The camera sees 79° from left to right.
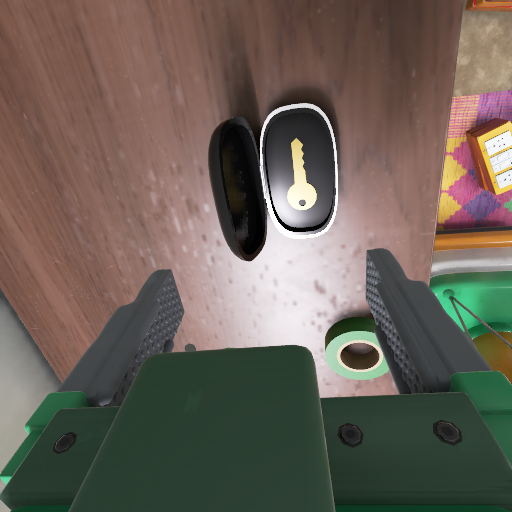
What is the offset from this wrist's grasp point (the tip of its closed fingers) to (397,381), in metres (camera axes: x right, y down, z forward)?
(0.043, 0.030, -0.050)

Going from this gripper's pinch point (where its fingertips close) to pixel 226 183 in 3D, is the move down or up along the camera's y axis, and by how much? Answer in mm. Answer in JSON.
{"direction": "up", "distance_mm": 60}

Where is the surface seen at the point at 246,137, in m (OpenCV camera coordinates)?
(-0.006, -0.079, 0.208)

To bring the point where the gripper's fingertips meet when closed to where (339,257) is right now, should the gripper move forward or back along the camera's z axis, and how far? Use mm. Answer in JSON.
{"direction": "forward", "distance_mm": 105}

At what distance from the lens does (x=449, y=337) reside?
91 mm

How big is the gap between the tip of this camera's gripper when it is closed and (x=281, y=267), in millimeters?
121

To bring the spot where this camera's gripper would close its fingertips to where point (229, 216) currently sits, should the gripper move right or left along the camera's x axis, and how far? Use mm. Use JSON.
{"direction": "left", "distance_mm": 23}

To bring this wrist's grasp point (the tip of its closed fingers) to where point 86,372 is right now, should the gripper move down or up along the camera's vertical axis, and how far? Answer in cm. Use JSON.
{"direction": "down", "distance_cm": 2.3}

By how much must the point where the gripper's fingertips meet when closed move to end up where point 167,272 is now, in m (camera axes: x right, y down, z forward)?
(-0.050, -0.006, -0.004)

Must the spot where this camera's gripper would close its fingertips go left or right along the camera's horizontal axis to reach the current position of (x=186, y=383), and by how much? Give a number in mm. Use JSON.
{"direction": "left", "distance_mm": 18}

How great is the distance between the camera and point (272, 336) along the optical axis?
0.319 metres

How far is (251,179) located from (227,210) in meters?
0.050

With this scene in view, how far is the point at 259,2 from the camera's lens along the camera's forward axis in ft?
0.618

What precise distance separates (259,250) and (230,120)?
0.091 meters

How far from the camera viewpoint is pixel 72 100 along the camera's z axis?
0.777ft

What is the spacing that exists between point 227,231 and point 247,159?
2.31 inches

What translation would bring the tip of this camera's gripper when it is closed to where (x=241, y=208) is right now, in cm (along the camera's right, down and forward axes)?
(-1.7, -4.7, 6.0)

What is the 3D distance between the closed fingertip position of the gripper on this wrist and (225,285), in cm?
14.5

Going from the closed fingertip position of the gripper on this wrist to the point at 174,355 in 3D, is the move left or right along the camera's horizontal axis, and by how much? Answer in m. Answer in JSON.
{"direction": "left", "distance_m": 0.021}

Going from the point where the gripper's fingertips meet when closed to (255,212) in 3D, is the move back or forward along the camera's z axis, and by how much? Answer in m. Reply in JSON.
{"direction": "forward", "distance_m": 0.079}
